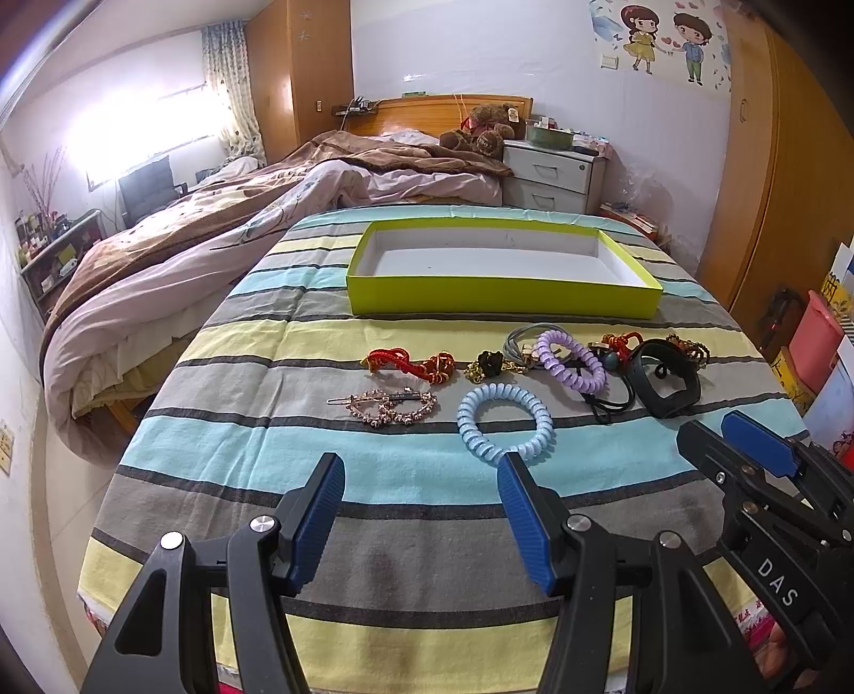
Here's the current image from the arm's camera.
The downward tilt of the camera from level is 40°.
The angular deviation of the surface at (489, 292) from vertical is 3°.
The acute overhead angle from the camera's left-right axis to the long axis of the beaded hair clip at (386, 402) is 2°.
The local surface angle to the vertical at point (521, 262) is 89°.
